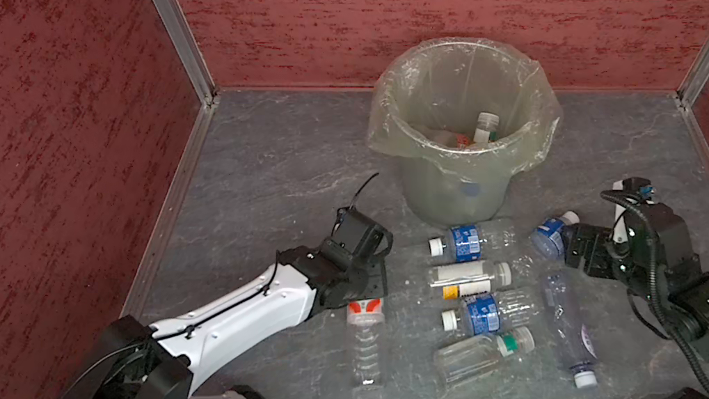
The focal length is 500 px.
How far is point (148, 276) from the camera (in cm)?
98.0
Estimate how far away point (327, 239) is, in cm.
69.2
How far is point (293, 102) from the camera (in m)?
1.223
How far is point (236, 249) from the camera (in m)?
0.979
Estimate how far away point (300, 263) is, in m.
0.624
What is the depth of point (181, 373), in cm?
42.9
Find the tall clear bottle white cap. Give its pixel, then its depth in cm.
(575, 324), 88.5 cm
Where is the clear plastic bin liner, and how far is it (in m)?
(470, 111), 1.010 m
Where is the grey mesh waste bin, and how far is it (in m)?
(460, 118), 1.021 m
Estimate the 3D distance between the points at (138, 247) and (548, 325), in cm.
80.6
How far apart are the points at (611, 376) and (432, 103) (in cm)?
57.2
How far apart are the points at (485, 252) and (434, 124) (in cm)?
28.2
